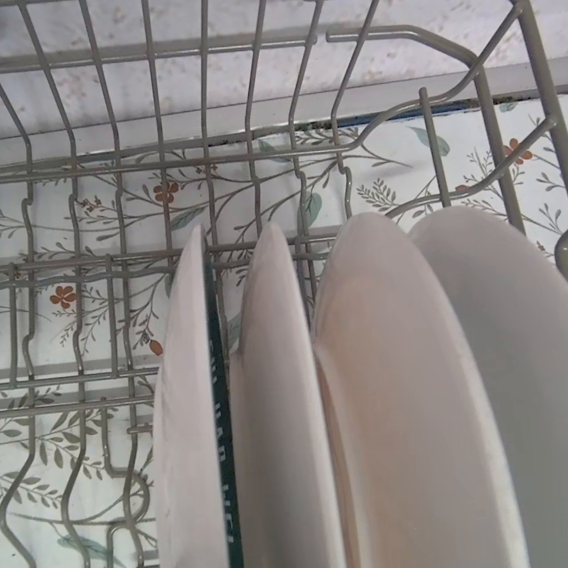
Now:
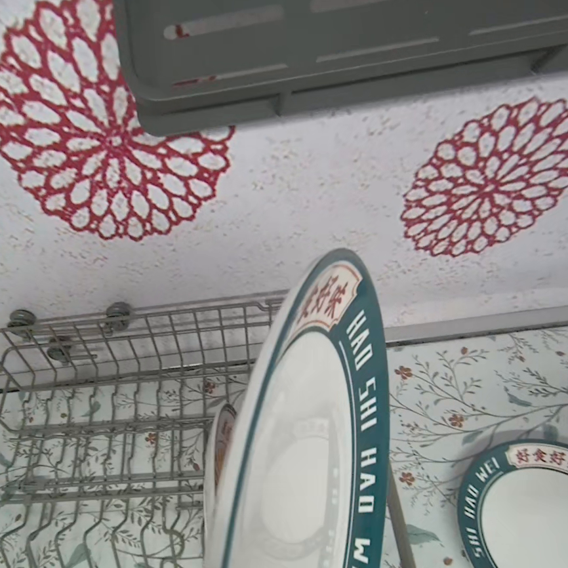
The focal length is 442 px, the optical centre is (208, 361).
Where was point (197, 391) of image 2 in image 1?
[144, 199]
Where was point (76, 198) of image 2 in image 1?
out of view
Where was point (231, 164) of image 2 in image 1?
out of view
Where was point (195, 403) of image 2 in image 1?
[145, 221]
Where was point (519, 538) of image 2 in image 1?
out of view
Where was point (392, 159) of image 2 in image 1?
out of view
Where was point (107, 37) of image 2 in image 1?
out of view
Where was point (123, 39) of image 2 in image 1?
out of view
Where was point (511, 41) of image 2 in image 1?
out of view
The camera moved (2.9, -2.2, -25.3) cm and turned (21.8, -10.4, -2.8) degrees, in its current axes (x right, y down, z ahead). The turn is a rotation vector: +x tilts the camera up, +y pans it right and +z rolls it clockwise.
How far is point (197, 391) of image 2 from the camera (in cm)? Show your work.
Match in image 1: (144, 199)
Lens distortion: small, but non-square pixels can throw off triangulation
Estimated depth ~ 55.8 cm
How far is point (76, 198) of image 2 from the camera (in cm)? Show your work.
Match in image 1: out of view, so can't triangulate
Estimated depth ~ 43.5 cm
